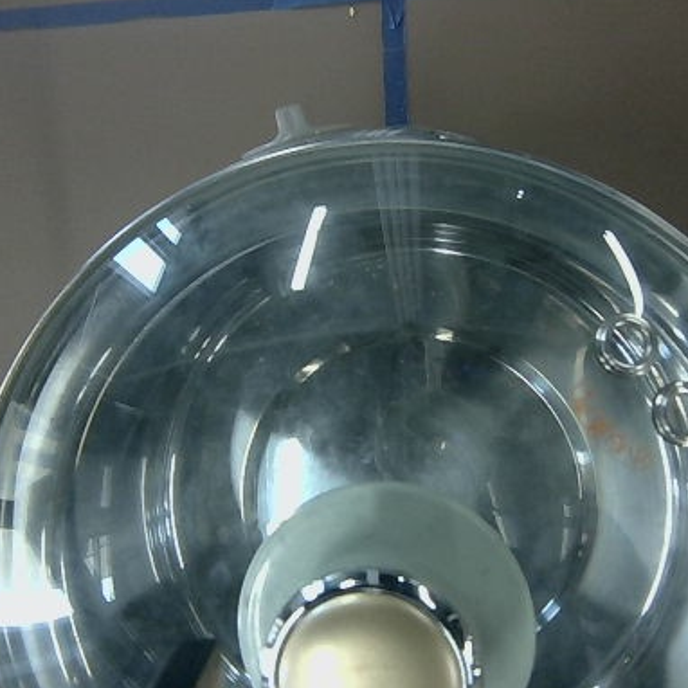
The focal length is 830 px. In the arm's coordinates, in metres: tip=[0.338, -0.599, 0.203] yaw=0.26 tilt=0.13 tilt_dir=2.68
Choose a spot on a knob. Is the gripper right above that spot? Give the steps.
Knob: pixel (370, 679)
Spot straight below the gripper: (472, 631)
Gap right in the image ≈ -0.021 m
Gap up in the image ≈ -0.008 m
Image right, in the arm's axes = (cos(yaw), sin(yaw)) = (cos(0.26), sin(0.26)) = (0.966, 0.257)
Image up, in the arm's axes = (-sin(yaw), cos(yaw)) = (-0.257, 0.966)
Move = gap right × image right + gap up × image up = -0.021 × (0.966, 0.257) + (-0.008) × (-0.257, 0.966) = (-0.018, -0.013) m
Target = tip + move = (0.338, -0.599) + (-0.018, -0.013) = (0.320, -0.612) m
Distance to move = √((-0.018)² + (-0.013)²) = 0.022 m
Lined up (within 0.02 m)? 0.022 ≥ 0.02, so no
